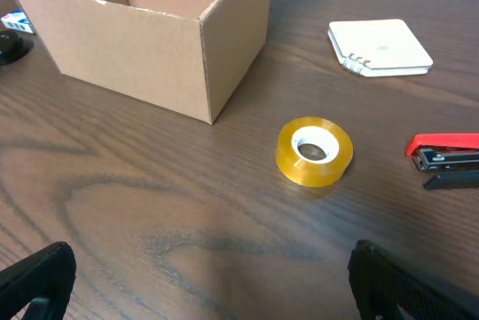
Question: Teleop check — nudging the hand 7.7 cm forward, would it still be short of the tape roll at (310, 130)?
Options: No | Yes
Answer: Yes

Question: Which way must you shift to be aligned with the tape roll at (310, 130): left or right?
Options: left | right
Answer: right

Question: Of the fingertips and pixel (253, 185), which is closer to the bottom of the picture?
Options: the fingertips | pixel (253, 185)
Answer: the fingertips

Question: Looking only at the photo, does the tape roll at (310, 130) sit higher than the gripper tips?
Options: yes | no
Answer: yes

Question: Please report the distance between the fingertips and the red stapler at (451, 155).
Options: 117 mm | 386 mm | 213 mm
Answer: 213 mm

